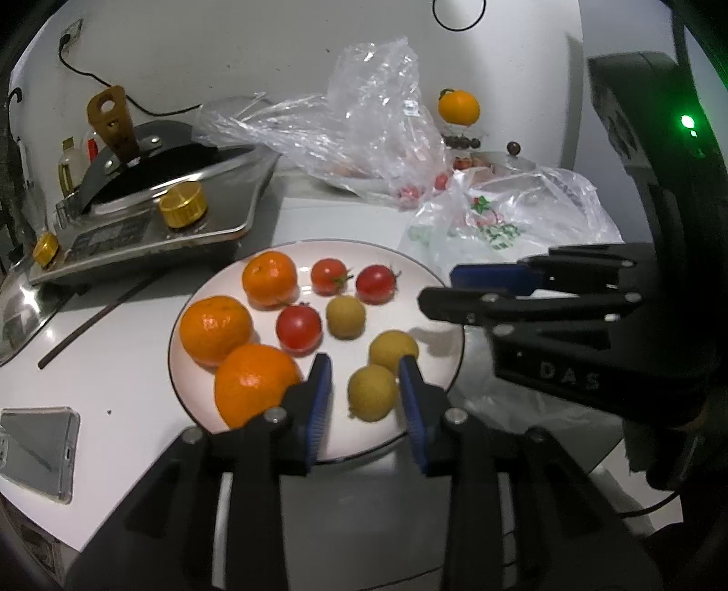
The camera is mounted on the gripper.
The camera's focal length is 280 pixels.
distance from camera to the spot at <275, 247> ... 22.2 cm
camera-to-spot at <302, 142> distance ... 35.8 cm
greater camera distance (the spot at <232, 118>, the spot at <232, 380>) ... the spot at <232, 118>
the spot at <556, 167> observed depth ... 76.2 cm
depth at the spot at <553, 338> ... 6.8 cm
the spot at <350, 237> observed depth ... 30.2 cm
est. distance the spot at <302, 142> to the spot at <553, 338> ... 39.9 cm
